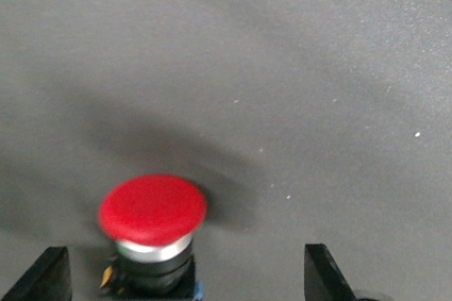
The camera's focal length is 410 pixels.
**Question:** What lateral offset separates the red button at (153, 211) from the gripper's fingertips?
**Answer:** Left: 12 mm

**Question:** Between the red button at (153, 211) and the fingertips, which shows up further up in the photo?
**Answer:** The red button at (153, 211)

